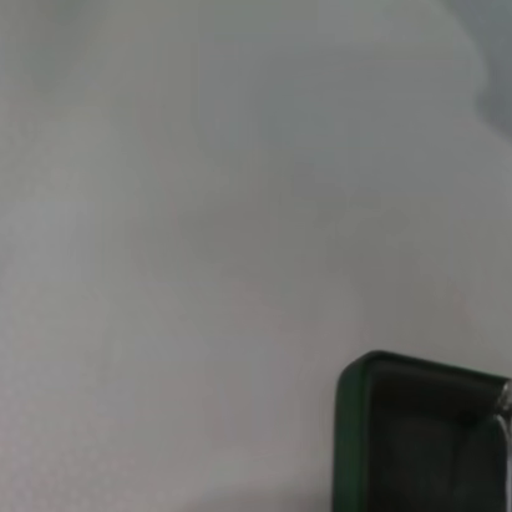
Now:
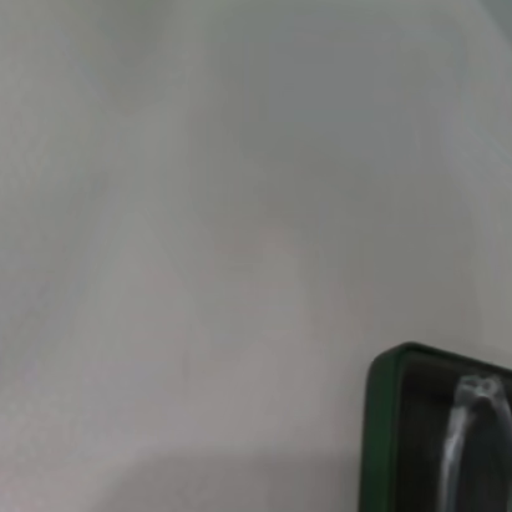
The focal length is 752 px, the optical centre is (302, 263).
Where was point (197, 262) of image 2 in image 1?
[112, 273]
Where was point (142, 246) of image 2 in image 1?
[51, 257]
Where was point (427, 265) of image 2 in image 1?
[375, 271]
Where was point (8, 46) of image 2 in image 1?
out of view
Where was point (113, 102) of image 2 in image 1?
[24, 113]
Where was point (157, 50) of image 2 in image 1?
[75, 59]
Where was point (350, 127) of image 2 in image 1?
[289, 131]
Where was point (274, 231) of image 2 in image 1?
[201, 239]
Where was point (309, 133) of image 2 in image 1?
[243, 139]
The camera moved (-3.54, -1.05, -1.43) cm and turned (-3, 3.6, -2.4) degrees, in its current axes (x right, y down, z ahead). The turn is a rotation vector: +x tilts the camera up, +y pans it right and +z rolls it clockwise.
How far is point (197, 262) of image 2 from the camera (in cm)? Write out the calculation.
Same point in image 1: (112, 273)
Lens distortion: small
Without the rotation = (112, 273) rotated by (3, -3.6, 2.4) degrees = (61, 224)
Parallax in x = 61 − 197 = -136 px
Pixels from centre = 61 − 302 = -241 px
Depth = (focal length × move right − pixels from centre × move ahead) / parallax = (752 × (-3.54) − (-241) × (-1.43)) / (-136) = (-2662.08 − 344.63) / (-136) = -3006.71 / (-136) = 22.1 cm
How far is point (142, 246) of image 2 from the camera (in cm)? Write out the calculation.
Same point in image 1: (51, 257)
Lens distortion: small
Without the rotation = (51, 257) rotated by (3, -3.6, 2.4) degrees = (-2, 205)
Parallax in x = -2 − 142 = -144 px
Pixels from centre = -2 − 302 = -304 px
Depth = (focal length × move right − pixels from centre × move ahead) / parallax = (752 × (-3.54) − (-304) × (-1.43)) / (-144) = (-2662.08 − 434.72) / (-144) = -3096.8 / (-144) = 21.5 cm
